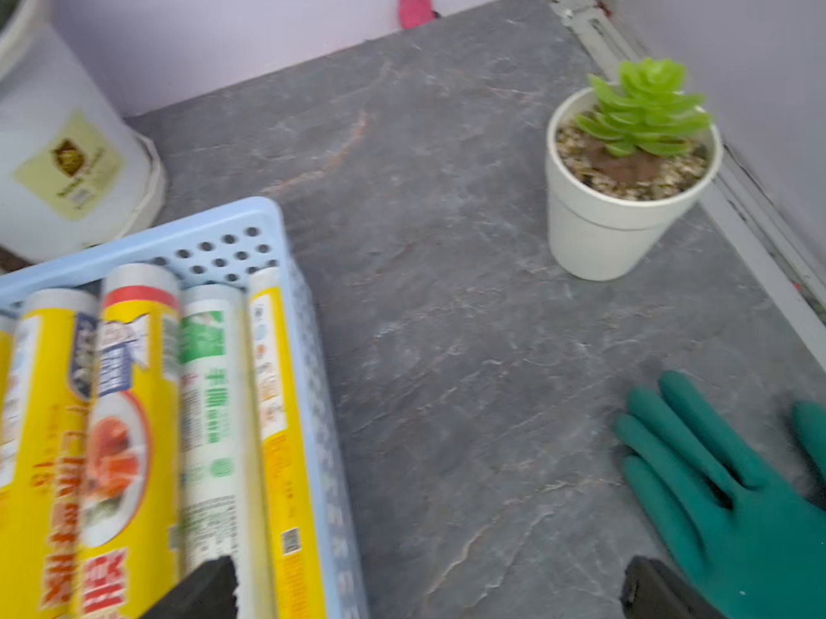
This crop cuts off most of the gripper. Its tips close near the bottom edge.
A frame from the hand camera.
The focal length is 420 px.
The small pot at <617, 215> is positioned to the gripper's right.
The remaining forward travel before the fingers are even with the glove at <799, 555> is 8.3 centimeters.
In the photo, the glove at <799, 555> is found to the right of the gripper.
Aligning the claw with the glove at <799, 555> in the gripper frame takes 18.4 centimeters right and 9.0 centimeters down.
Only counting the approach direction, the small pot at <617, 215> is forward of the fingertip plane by 17.7 centimeters.
